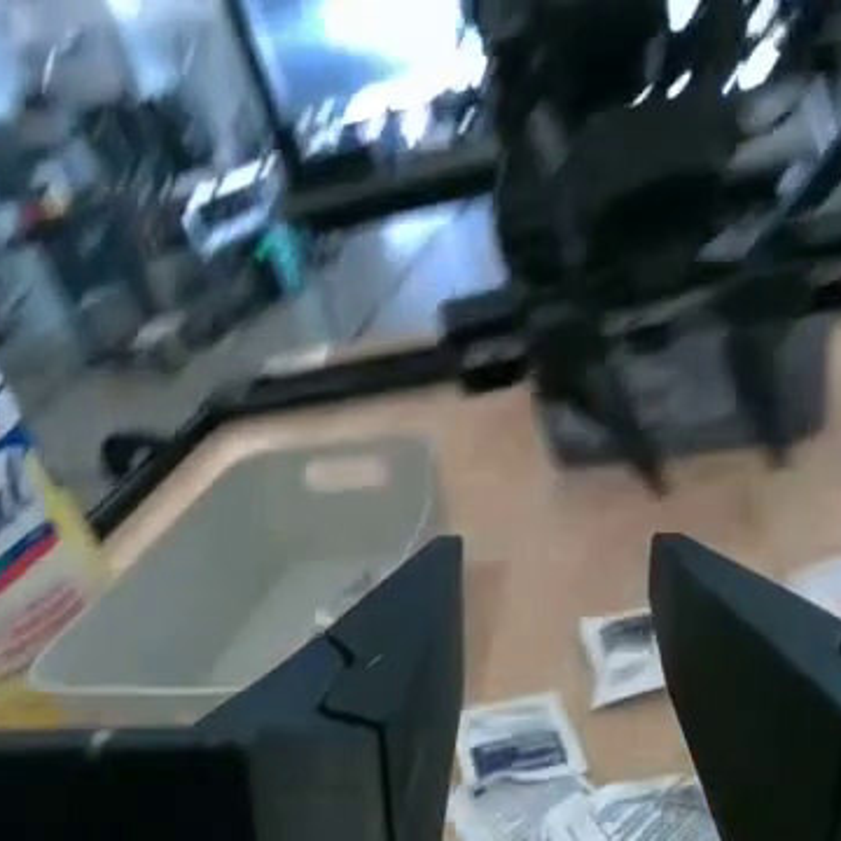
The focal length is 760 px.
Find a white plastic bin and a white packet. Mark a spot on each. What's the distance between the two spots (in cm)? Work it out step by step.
White plastic bin: at (316, 515), depth ≈ 46.1 cm
White packet: at (617, 634), depth ≈ 34.8 cm
Difference in the image plane ≈ 16.8 cm
Depth difference = 46.1 - 34.8 = 11.3 cm
Straight-line distance = √(difference in the image plane² + depth difference²) = √(16.8² + 11.3²) = 20.2 cm
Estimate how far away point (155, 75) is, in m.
4.29
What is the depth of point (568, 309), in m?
0.29
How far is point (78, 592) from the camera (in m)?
0.37
